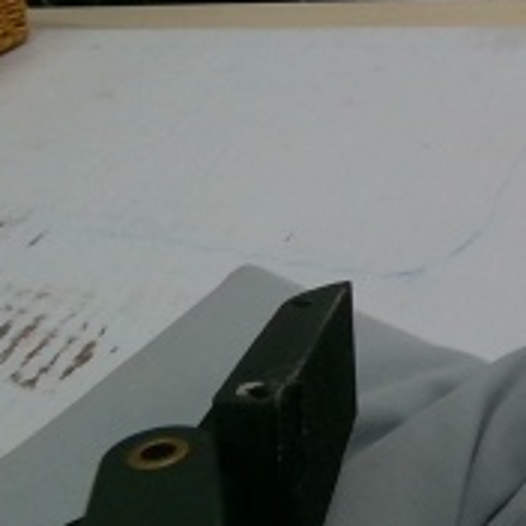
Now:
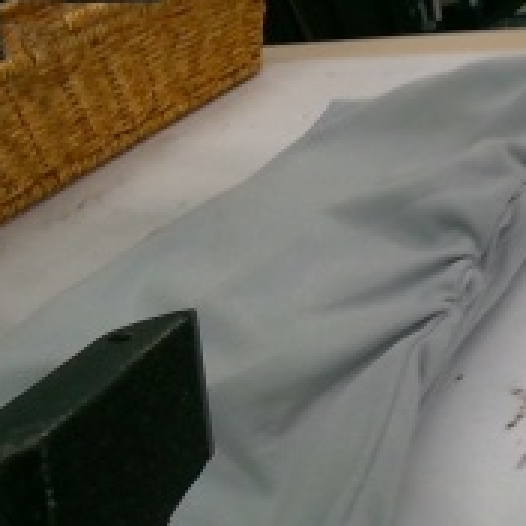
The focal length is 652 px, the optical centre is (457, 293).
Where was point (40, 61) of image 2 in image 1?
out of view
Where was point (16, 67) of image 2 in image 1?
out of view
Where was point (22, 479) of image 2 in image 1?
on the gripper
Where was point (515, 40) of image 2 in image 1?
[285, 15]
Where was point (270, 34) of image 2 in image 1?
out of view
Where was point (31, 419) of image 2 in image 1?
on the gripper
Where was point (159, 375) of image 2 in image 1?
on the gripper
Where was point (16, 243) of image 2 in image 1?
out of view
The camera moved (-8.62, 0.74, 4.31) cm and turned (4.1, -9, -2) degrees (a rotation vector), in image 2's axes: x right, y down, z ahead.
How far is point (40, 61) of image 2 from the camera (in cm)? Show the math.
In image 1: out of view, so can't triangulate
Depth by eye ≈ 37.1 cm
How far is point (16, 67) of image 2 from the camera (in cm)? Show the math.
In image 1: out of view, so can't triangulate
Depth by eye ≈ 36.1 cm
